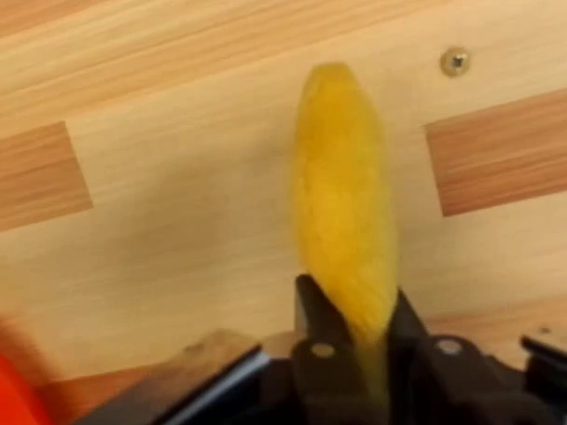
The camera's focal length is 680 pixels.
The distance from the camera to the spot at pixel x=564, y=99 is 0.20 m.
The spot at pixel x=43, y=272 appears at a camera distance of 0.24 m.
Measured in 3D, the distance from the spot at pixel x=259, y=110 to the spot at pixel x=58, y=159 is 0.07 m.
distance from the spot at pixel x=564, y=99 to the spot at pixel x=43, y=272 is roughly 0.18 m
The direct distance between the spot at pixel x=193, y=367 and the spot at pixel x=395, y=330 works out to 0.05 m.
